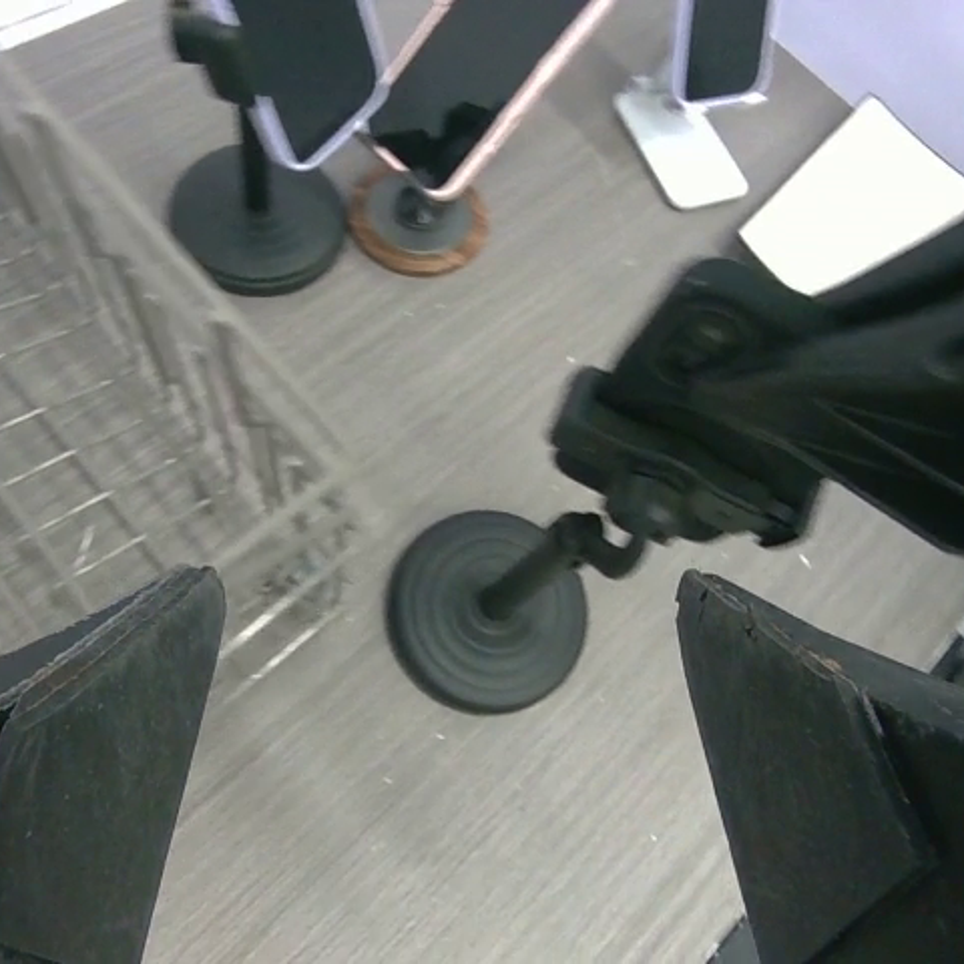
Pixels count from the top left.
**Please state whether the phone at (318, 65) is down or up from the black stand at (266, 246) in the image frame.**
Up

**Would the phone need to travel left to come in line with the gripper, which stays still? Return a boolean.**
False

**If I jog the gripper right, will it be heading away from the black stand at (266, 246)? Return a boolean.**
True

